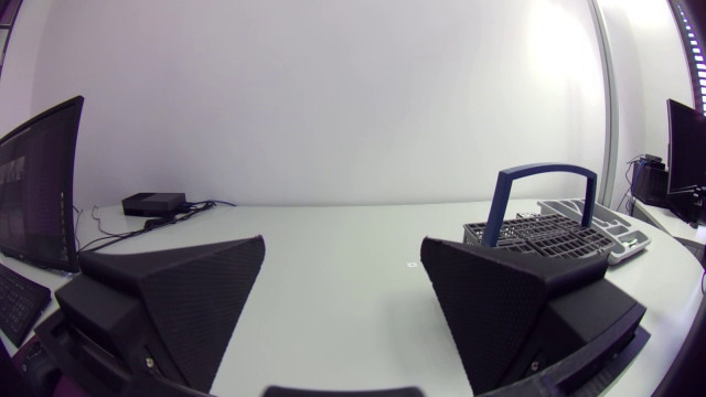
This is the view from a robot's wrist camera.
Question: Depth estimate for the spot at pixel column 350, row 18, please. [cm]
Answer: 68.0cm

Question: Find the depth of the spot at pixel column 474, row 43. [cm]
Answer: 70.3cm

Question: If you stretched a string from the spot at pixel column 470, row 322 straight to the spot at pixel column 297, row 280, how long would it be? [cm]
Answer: 37.4cm

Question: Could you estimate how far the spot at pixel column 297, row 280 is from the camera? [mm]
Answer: 396mm

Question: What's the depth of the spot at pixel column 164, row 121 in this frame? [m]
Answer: 0.729m

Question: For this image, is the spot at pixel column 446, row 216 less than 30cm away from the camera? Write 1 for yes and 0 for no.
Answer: 0

